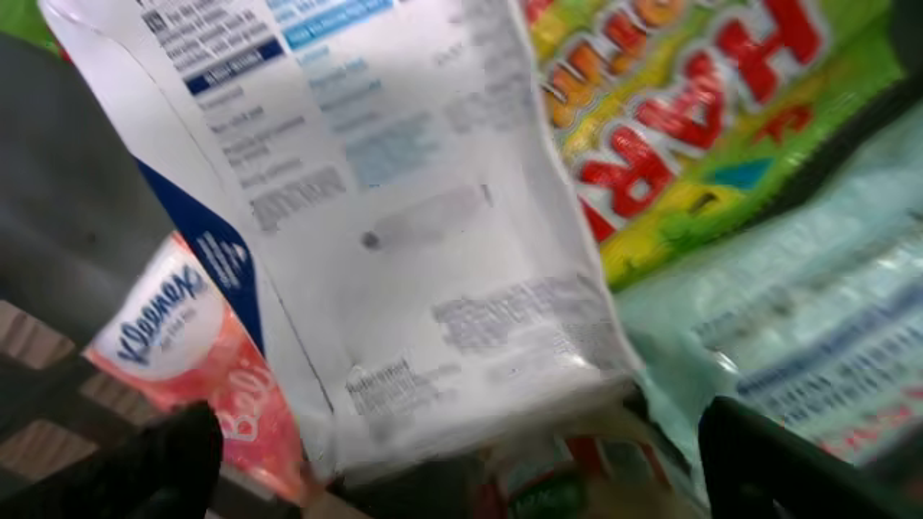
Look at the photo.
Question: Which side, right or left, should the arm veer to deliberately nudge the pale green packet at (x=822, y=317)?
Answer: right

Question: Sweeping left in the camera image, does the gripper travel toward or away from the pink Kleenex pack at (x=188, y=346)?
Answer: toward

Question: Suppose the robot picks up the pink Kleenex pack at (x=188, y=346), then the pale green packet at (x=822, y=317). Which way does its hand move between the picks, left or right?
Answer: right

